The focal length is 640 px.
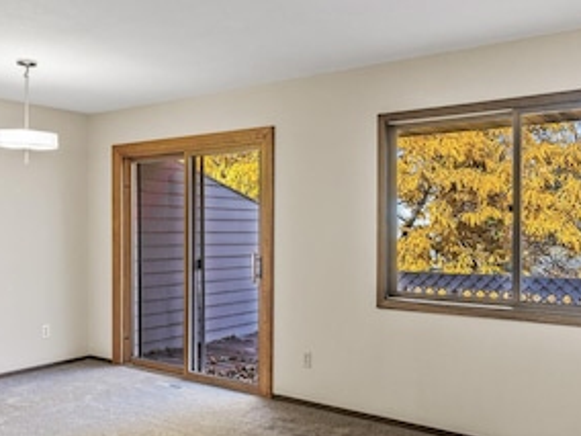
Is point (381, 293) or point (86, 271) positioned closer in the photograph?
point (381, 293)

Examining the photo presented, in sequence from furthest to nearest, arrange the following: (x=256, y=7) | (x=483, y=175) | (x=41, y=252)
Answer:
(x=41, y=252)
(x=483, y=175)
(x=256, y=7)

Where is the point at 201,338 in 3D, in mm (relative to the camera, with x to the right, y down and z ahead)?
(-801, 1101, 5816)

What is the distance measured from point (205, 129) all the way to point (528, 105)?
9.15ft

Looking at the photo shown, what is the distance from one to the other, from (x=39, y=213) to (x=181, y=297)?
152 centimetres

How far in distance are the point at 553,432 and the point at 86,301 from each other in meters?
4.60

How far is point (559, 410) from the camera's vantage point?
361cm

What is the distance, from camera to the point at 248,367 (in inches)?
230

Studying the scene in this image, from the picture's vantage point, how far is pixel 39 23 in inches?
146

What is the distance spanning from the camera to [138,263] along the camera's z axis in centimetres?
630

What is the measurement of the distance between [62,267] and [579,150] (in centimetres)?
474

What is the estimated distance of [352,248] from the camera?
460cm

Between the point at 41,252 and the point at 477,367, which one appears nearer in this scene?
the point at 477,367

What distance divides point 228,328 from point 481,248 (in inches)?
111

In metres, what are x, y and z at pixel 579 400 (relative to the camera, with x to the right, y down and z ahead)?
(1.64, 1.03, 3.54)

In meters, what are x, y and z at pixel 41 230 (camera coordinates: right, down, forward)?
(-2.31, 0.13, 6.11)

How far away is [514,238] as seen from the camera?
3894 mm

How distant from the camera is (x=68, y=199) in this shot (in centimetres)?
637

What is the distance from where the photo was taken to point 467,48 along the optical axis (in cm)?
408

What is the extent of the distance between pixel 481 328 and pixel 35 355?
4170 millimetres

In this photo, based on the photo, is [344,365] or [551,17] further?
[344,365]

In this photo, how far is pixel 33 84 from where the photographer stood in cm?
527

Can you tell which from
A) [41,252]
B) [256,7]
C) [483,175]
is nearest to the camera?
[256,7]
